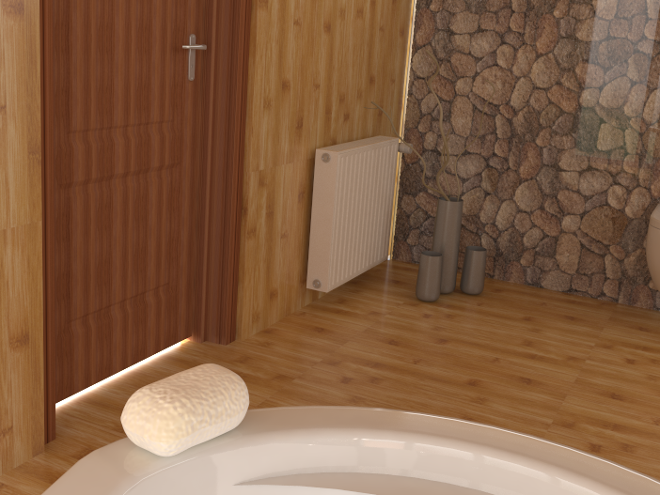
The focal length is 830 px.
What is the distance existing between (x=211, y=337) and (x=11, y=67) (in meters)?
1.47

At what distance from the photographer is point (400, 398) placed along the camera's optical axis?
9.19 feet

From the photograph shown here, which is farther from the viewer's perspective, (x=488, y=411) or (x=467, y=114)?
(x=467, y=114)

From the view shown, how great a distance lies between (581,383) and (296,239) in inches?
48.6

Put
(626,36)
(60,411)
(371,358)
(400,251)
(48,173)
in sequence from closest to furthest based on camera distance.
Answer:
(48,173) → (60,411) → (371,358) → (626,36) → (400,251)

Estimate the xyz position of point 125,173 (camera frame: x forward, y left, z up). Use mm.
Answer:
(2625, 651, 236)

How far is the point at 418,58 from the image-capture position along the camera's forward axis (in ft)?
13.8

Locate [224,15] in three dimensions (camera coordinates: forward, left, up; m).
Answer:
(2.85, 0.37, 0.80)

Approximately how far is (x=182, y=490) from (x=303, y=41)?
8.17 feet

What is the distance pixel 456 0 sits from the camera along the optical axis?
13.3ft

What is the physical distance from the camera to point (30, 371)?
7.14ft

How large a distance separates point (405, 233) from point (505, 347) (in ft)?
3.94

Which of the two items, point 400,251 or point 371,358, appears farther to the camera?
point 400,251

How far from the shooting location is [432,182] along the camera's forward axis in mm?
4296

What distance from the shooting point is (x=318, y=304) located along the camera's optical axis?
3.68 metres

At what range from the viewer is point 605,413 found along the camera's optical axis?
282 centimetres

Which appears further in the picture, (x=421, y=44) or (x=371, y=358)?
(x=421, y=44)

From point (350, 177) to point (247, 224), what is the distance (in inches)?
25.1

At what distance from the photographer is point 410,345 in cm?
329

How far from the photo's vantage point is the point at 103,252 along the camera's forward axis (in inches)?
102

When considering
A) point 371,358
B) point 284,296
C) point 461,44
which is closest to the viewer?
point 371,358

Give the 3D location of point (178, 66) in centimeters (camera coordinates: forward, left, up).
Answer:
(279, 51, 61)

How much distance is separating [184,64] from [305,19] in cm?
61
